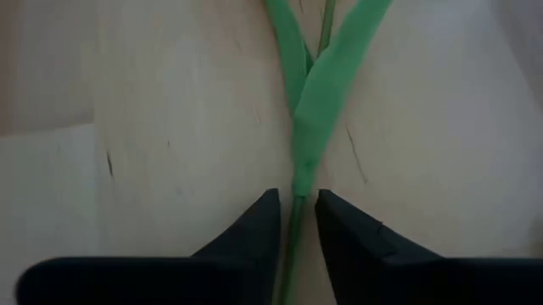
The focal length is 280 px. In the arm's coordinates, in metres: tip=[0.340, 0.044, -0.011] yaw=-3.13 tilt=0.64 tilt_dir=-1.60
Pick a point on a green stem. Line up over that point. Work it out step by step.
Green stem: pixel (307, 127)
Going straight down, the gripper lands at: (300, 200)
Offset right in the image ≈ 0.002 m
Offset up in the image ≈ 0.027 m
Image right, in the arm's axes = (cos(yaw), sin(yaw)) = (cos(-3.13), sin(-3.13)) = (-1.000, -0.012)
Image up, in the arm's axes = (-sin(yaw), cos(yaw)) = (0.012, -1.000)
Move = offset right × image right + offset up × image up = 0.002 × (-1.000, -0.012) + 0.027 × (0.012, -1.000) = (-0.002, -0.027) m
Target = tip + move = (0.340, 0.044) + (-0.002, -0.027) = (0.338, 0.017) m
Length of the move = √((-0.002)² + (-0.027)²) = 0.027 m
Lined up already (within 0.02 m)? 0.027 ≥ 0.02, so no
